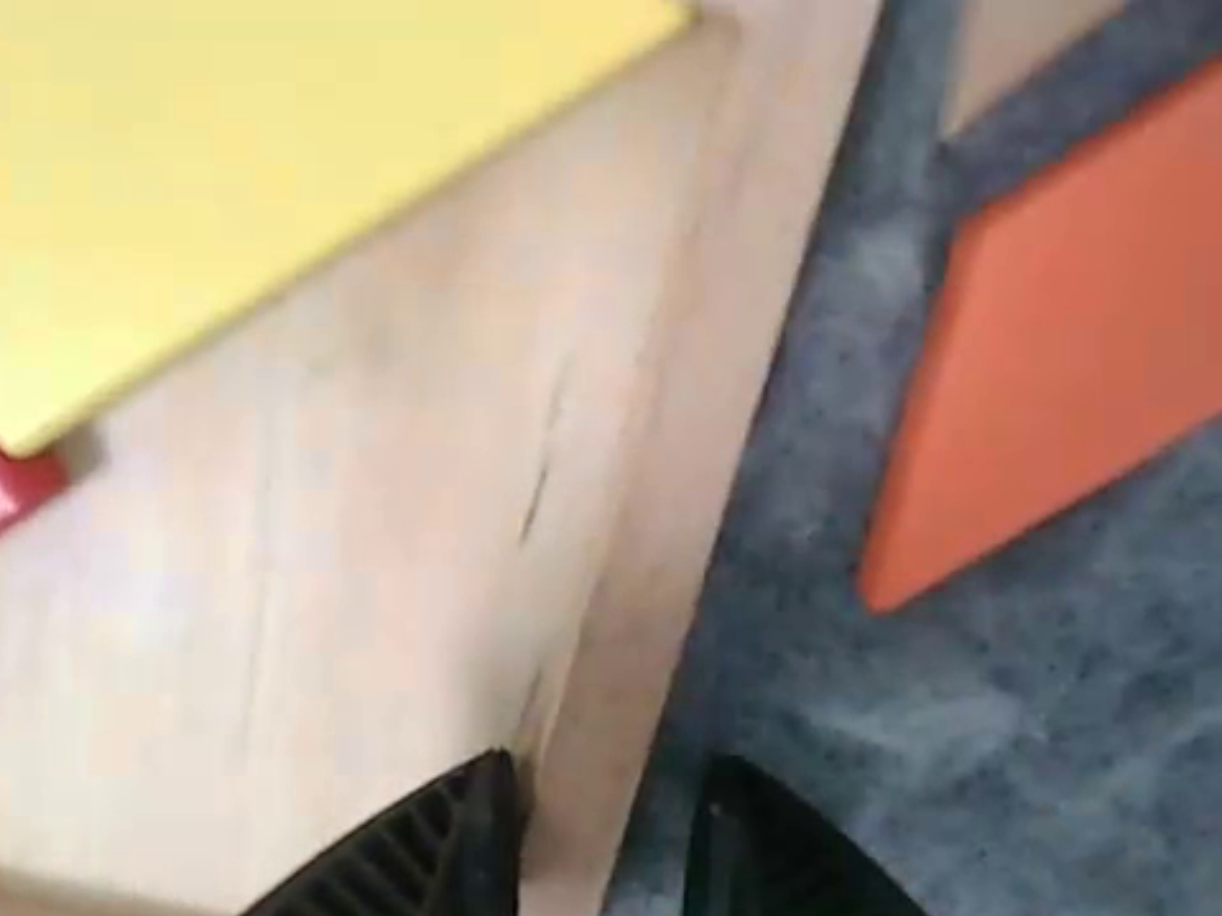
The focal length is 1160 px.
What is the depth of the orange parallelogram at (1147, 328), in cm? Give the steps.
Actual span ≈ 2.6 cm
Edges: (1048, 169), (1203, 418)
Span in the image = √((1203 - 1048)² + (418 - 169)²) = 293 px
Distance from the camera = focal length × actual span / span in the image = 1160 × 2.6 / 293 = 10.3 cm
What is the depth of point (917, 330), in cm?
10.8
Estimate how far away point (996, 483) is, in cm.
10.3
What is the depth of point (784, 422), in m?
0.11
